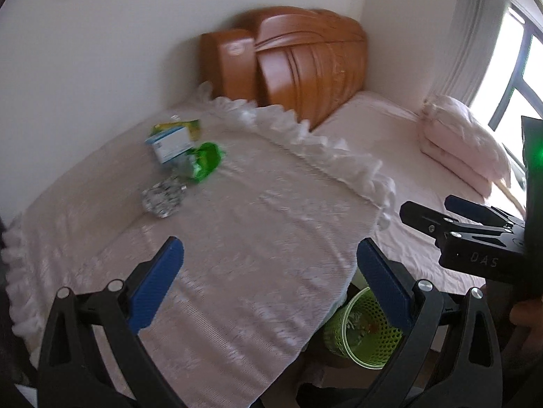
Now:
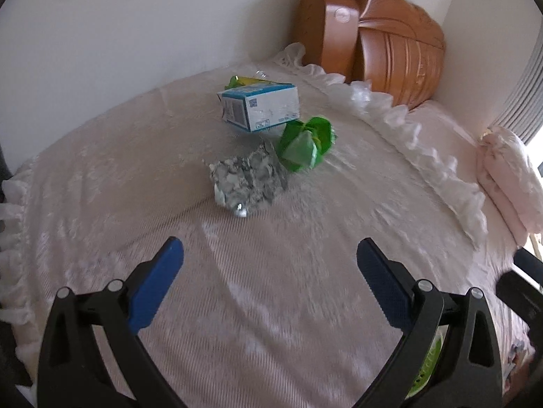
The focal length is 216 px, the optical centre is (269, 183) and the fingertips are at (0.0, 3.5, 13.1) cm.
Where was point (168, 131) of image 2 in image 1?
[116, 174]
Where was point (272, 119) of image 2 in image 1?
[174, 152]
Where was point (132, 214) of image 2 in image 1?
[101, 231]
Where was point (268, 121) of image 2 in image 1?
[172, 154]
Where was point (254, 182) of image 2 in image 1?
[171, 195]
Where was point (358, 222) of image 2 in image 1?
[245, 207]
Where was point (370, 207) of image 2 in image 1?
[255, 195]
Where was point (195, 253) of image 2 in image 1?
[140, 247]
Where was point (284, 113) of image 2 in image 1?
[181, 146]
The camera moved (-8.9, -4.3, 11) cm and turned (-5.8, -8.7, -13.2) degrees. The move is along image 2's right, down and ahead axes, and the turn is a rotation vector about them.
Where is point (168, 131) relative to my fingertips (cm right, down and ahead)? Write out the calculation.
In image 1: (116, 174)
Lens distortion: too large to triangulate
Estimated depth ≈ 27.6 cm
Right of the camera ≈ -14.4 cm
Down from the camera ≈ -7.3 cm
From the fingertips = (right, down, depth) − fingertips = (-14.4, -7.3, 27.6) − (0.0, 3.5, 13.1) = (-14.4, -10.8, 14.5) cm
If I closed now, would that point be between the fingertips? no
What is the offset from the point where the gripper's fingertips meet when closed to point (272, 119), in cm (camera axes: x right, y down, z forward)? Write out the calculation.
In image 1: (174, 152)
Lens distortion: too large to triangulate
Estimated depth ≈ 22.4 cm
Right of the camera ≈ 0.4 cm
Down from the camera ≈ -6.9 cm
From the fingertips = (right, down, depth) − fingertips = (0.4, -6.9, 22.4) − (0.0, 3.5, 13.1) = (0.4, -10.4, 9.3) cm
If I closed now, would that point be between the fingertips? no
